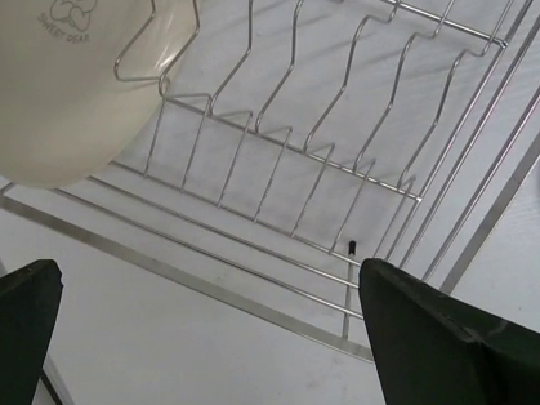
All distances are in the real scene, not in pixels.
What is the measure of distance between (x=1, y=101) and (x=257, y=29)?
18.9 cm

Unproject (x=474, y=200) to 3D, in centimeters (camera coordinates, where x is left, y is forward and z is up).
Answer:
(-14.4, 36.8, 0.1)

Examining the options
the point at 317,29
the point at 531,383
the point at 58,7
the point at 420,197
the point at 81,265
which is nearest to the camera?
the point at 531,383

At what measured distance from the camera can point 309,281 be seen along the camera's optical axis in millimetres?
408

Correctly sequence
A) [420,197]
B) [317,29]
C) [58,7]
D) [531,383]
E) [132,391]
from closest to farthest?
1. [531,383]
2. [58,7]
3. [317,29]
4. [420,197]
5. [132,391]

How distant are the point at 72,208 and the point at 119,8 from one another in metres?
0.201

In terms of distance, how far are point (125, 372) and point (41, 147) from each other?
29.6 cm

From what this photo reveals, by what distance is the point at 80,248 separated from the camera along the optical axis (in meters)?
0.426

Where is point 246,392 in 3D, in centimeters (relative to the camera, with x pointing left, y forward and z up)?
(2.2, 45.9, -17.5)

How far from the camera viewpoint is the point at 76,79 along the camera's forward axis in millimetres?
252

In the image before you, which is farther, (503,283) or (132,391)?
(132,391)

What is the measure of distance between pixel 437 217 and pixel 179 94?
0.209 meters

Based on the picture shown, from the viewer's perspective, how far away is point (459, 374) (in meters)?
0.088

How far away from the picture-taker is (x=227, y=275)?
1.349ft

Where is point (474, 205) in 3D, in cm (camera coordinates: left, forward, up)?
(-14.6, 37.4, -0.3)

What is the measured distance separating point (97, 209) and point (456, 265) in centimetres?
28.3

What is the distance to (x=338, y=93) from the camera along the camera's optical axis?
1.169ft

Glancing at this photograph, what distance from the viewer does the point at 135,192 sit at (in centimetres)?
39.3

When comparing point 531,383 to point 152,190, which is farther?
point 152,190

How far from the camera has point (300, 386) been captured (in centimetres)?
44.9

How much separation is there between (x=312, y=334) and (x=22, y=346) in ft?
0.716

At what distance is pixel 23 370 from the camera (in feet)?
0.388

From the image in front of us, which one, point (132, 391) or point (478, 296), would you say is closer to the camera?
point (478, 296)
